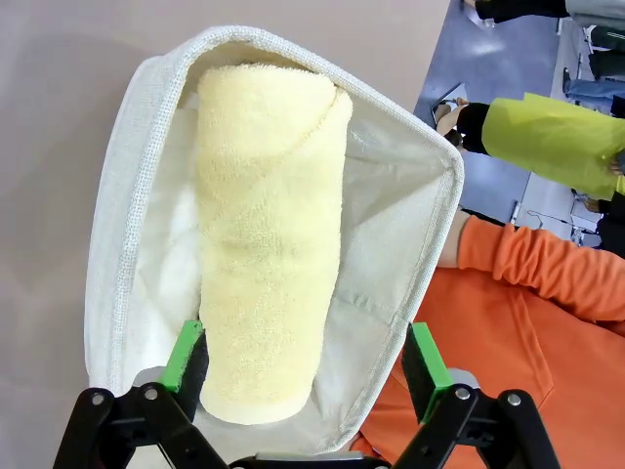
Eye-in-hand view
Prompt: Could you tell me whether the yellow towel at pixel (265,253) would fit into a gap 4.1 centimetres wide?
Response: no

